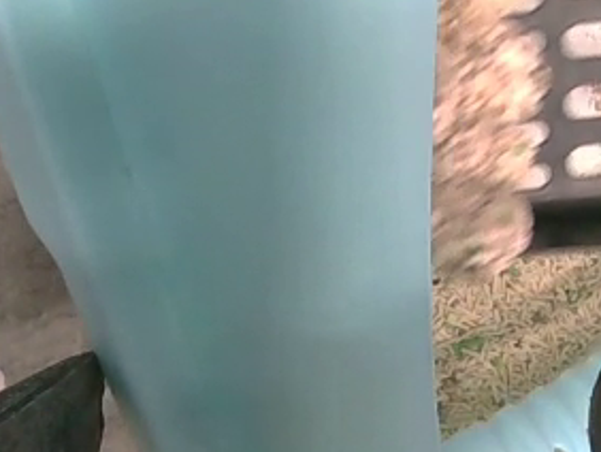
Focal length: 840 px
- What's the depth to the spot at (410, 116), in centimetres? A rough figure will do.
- 11 centimetres
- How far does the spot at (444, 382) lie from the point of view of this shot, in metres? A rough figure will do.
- 0.31 metres
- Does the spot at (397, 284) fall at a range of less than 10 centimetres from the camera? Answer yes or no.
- no
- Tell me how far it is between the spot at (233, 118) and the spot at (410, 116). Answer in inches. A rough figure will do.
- 1 inch
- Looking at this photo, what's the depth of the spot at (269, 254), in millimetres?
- 124 millimetres
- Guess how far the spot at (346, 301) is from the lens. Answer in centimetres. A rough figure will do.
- 13 centimetres
